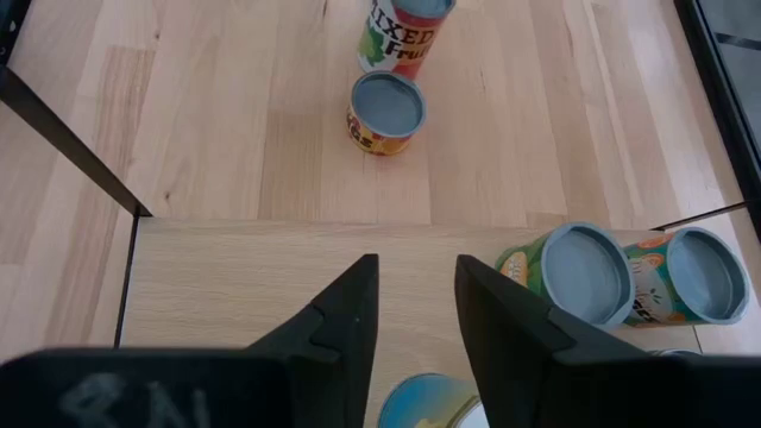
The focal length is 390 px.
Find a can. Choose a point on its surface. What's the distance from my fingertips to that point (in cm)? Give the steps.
Where the fingertips would meet: at (418, 279), depth ≈ 10.9 cm
Can: at (691, 277), depth ≈ 24.9 cm
Forward = object depth - fingertip depth = 24.9 - 10.9 = 14.0 cm
Right of the fingertips ≈ 19.2 cm
Down from the fingertips ≈ 2.3 cm
Distance = sqrt(forward^2 + right^2 + down^2) = sqrt(14.0^2 + 19.2^2 + 2.3^2) = 23.9 cm
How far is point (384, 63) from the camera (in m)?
0.334
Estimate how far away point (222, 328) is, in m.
0.217
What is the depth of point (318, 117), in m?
0.333
